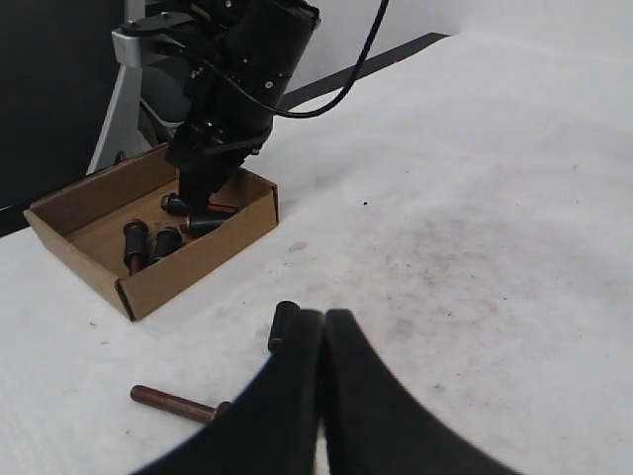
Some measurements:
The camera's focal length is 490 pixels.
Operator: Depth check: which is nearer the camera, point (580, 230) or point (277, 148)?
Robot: point (580, 230)
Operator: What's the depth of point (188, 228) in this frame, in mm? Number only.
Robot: 422
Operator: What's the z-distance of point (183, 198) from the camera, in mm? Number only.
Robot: 414
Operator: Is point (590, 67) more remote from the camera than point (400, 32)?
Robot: No
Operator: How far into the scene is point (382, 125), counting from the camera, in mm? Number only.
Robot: 584
